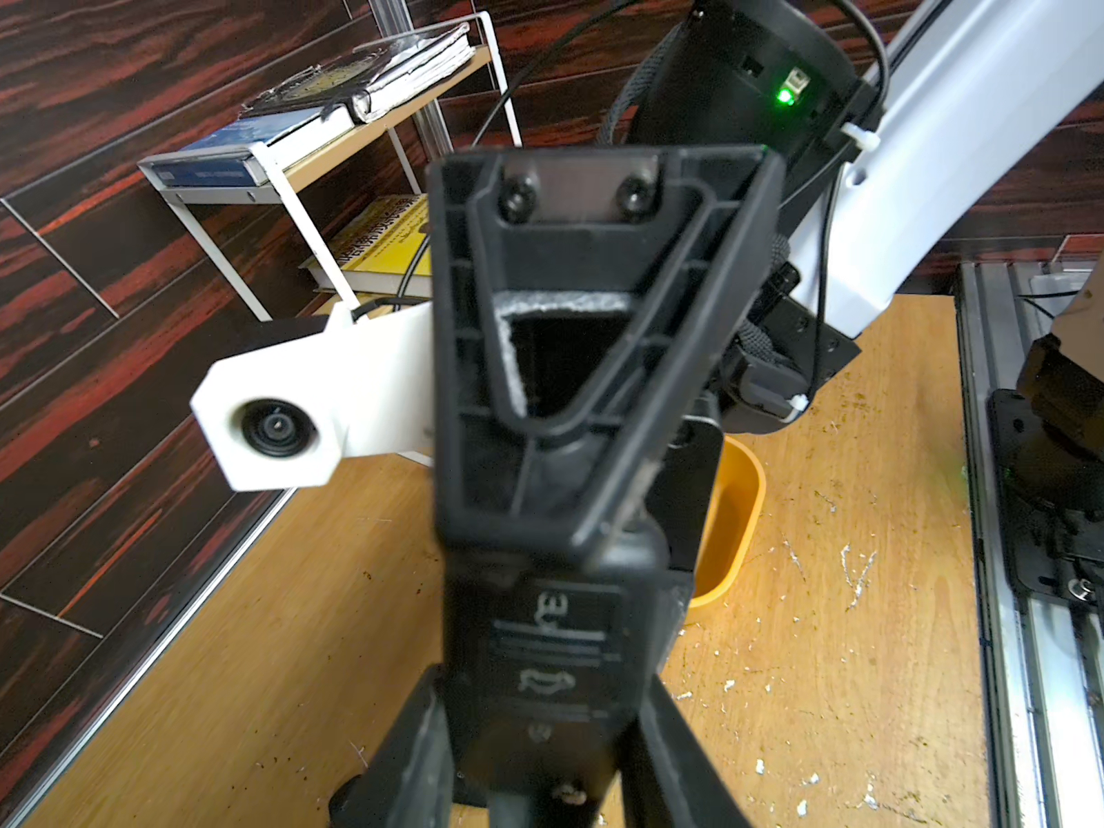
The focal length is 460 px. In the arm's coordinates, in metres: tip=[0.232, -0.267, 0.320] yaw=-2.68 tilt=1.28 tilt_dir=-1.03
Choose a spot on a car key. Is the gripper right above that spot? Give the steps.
Car key: at (560, 646)
Going straight down, the gripper lands at: (528, 681)
Offset right in the image ≈ 0.012 m
Offset up in the image ≈ -0.006 m (measured parallel to the ground, though from here the point appears above the landing spot)
Image right, in the arm's axes = (cos(yaw), sin(yaw)) = (cos(-2.68), sin(-2.68)) = (-0.895, -0.445)
Image up, in the arm's axes = (-sin(yaw), cos(yaw)) = (0.445, -0.895)
Move = offset right × image right + offset up × image up = 0.012 × (-0.895, -0.445) + (-0.006) × (0.445, -0.895) = (-0.013, 0.000) m
Goal = tip + move = (0.232, -0.267) + (-0.013, 0.000) = (0.219, -0.267) m
Distance to move = √((-0.013)² + 0.000²) = 0.013 m
Lined up (within 0.02 m)? 0.013 < 0.02, so yes
